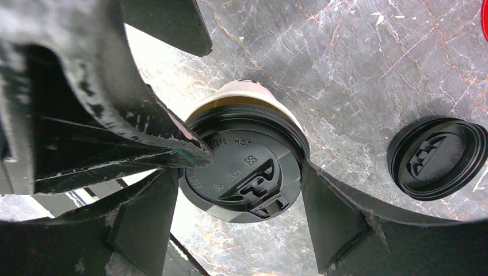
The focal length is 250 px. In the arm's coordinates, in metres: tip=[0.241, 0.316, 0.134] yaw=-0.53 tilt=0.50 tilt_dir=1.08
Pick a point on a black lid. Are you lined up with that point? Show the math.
Black lid: at (438, 153)
Where the gripper would land: (240, 166)
Offset right in the image ≈ 0.204 m
Offset up in the image ≈ -0.042 m (measured in the arm's xy plane; from this camera angle, the point appears above the landing spot)
Image right, in the arm's axes = (cos(yaw), sin(yaw)) = (cos(-0.53), sin(-0.53)) = (0.863, -0.506)
Image up, in the arm's axes = (-sin(yaw), cos(yaw)) = (0.506, 0.863)
Move = offset right · image right + offset up · image up = 0.204 · (0.863, -0.506) + (-0.042) · (0.506, 0.863) = (0.155, -0.139) m
New position = tip + move = (0.241, 0.316) + (0.155, -0.139) = (0.396, 0.177) m
Length of the move = √(0.155² + (-0.139)²) = 0.208 m
Lined up (within 0.02 m)? 0.208 ≥ 0.02, so no
